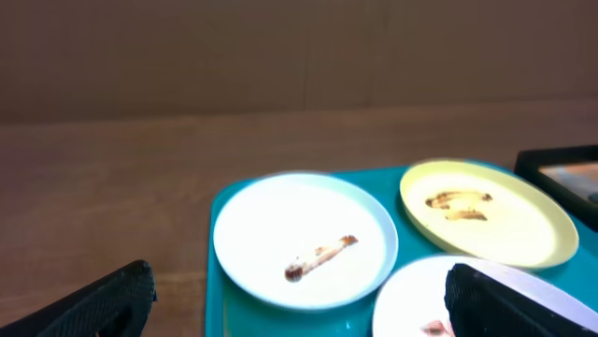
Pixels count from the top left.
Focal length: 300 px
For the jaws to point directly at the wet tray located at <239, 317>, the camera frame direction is down.
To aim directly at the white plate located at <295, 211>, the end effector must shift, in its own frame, down.
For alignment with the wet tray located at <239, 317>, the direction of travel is left.
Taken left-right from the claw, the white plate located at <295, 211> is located 0.2 inches to the left.
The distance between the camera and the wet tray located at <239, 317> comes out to 9.8 inches.
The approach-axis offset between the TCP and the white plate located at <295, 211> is 9.0 inches.
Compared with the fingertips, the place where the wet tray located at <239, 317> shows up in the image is lower.
